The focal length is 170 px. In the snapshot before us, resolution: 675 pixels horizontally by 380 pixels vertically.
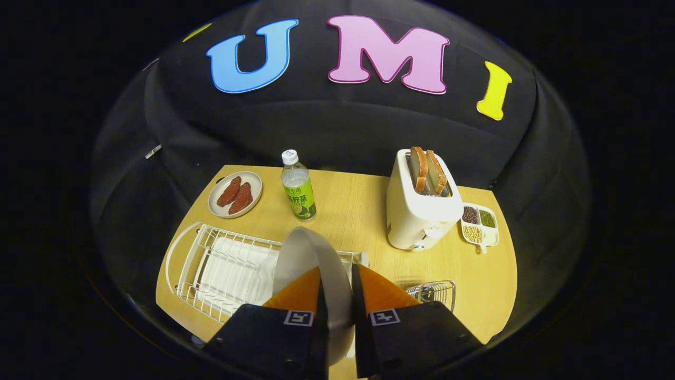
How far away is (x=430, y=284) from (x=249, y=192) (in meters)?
0.539

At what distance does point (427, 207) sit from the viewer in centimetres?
26.4

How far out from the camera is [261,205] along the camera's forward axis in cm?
46.2

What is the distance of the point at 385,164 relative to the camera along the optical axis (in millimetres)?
601

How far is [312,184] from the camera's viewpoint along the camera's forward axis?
1.730ft

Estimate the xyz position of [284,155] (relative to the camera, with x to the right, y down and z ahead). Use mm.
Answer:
(-104, -84, 288)

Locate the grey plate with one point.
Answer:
[311,258]

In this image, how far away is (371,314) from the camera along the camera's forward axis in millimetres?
65

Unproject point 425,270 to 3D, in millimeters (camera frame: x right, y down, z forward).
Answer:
(190, 192, 329)

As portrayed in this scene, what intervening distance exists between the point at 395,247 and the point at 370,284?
301 millimetres

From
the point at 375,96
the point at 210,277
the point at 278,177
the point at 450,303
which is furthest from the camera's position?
the point at 278,177

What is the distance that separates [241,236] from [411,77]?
0.627 m

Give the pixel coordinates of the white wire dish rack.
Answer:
[211, 264]

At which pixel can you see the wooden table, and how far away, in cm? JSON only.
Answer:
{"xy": [358, 211], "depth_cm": 45.4}

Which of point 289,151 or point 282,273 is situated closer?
point 282,273

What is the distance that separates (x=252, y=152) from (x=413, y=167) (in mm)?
563

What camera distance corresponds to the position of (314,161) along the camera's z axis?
0.608 meters

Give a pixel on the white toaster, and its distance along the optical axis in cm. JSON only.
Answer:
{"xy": [416, 219], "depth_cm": 27.0}

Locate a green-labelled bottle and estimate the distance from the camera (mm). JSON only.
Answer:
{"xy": [298, 187], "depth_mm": 324}

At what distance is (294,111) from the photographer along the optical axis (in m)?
0.446

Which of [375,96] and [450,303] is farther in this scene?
[375,96]

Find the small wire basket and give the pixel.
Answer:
(433, 293)

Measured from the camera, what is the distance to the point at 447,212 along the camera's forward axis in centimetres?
25.7
